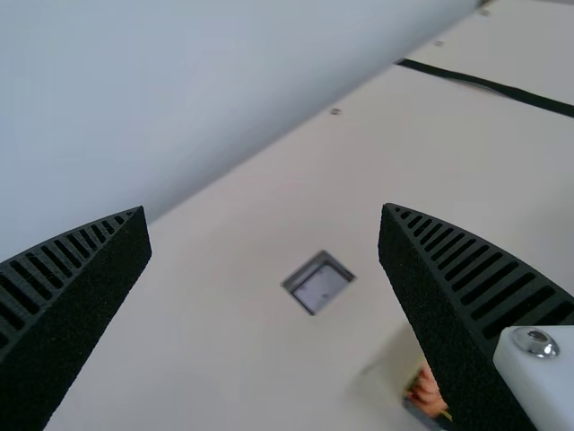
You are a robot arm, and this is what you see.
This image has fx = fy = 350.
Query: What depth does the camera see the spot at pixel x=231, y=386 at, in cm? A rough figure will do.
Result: Approximately 32 cm
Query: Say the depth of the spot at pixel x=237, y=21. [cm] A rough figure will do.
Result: Approximately 46 cm
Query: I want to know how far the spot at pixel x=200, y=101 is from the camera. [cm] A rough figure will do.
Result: Approximately 49 cm
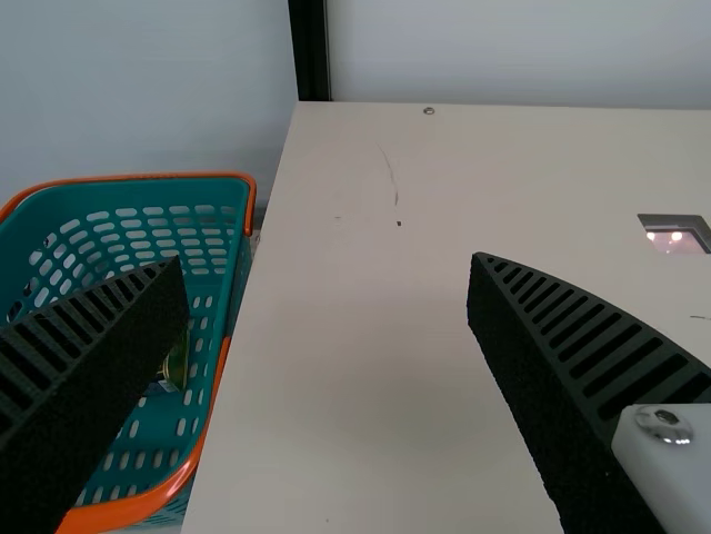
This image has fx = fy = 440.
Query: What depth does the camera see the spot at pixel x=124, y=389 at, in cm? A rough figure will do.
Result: Approximately 10 cm
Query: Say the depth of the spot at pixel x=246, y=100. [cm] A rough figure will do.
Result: Approximately 62 cm
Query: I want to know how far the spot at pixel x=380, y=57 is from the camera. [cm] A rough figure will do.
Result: Approximately 56 cm
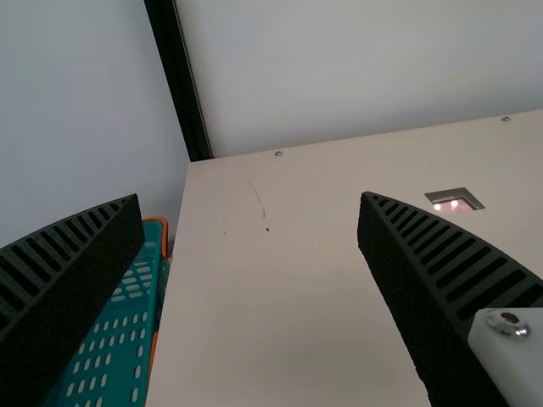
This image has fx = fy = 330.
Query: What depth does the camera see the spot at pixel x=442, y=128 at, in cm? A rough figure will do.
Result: Approximately 64 cm
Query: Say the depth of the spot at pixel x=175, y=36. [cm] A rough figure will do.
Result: Approximately 52 cm
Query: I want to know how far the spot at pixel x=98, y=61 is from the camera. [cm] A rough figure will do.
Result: Approximately 56 cm
